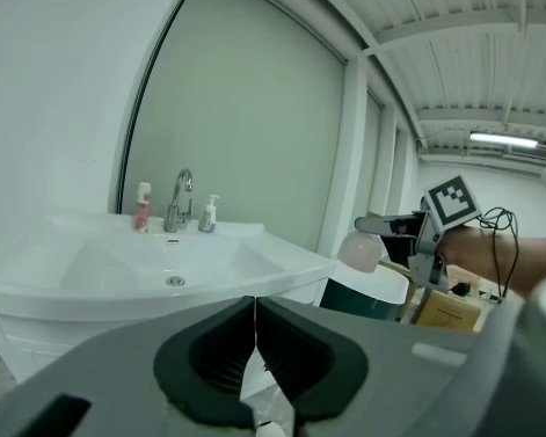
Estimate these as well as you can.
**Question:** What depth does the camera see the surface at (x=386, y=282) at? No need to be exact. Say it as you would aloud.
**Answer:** One hundred six centimetres

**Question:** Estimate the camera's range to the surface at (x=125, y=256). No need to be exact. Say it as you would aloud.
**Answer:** Forty-nine centimetres

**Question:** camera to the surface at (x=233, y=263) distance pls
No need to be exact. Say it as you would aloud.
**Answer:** Seventy-four centimetres

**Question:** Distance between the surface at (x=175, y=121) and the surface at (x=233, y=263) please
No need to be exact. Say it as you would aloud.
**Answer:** Seventy-five centimetres

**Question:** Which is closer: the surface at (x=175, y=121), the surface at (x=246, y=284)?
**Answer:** The surface at (x=246, y=284)

